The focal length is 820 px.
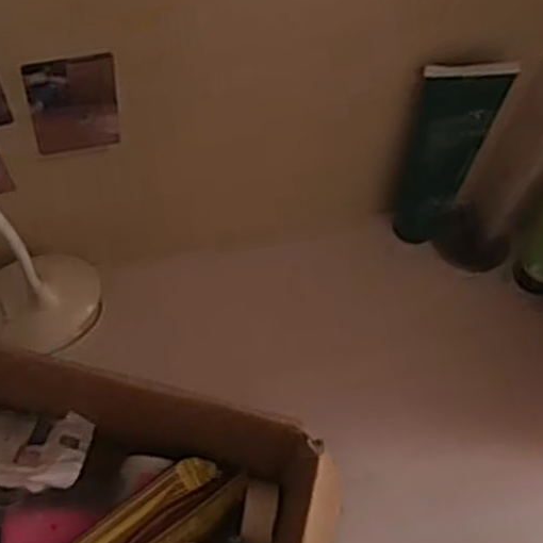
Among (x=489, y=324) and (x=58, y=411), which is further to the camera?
(x=489, y=324)

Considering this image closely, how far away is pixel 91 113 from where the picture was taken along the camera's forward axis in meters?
0.513

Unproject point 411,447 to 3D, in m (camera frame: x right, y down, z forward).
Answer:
(0.112, 0.143, 0.676)

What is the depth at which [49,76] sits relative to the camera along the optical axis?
47.1cm

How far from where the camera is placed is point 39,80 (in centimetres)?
47.2

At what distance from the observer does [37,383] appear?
1.704 ft

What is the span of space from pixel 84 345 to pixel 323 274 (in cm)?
21.4

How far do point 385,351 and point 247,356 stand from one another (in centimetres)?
11.5

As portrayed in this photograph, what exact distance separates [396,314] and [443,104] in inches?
7.45

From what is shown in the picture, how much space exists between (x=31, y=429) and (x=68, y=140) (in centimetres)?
19.3

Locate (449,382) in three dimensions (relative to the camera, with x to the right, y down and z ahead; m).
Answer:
(0.144, 0.091, 0.686)

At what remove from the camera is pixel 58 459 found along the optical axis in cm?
50.6

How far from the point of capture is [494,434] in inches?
26.37

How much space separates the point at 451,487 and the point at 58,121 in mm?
410

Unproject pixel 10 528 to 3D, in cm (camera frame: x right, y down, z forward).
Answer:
(-16.3, 16.1, 49.6)

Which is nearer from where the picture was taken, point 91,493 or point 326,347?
point 91,493

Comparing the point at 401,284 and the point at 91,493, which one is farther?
the point at 401,284

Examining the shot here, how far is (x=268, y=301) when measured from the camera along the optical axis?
0.697 m

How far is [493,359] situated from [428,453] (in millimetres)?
92

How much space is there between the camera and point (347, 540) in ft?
2.103

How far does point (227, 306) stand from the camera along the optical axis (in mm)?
690
